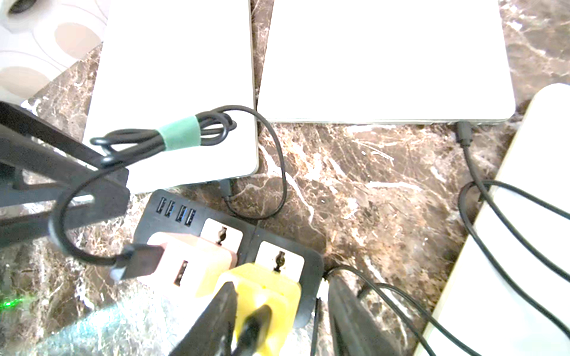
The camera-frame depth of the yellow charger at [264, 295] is 0.10 meters.
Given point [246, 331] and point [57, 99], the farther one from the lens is point [57, 99].
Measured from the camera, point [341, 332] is 0.08 meters away.
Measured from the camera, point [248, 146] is 0.19 meters away.
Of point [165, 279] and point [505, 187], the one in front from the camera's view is point [165, 279].
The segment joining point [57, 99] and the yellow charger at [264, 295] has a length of 0.39 meters.
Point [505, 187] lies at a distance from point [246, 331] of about 0.19 meters.
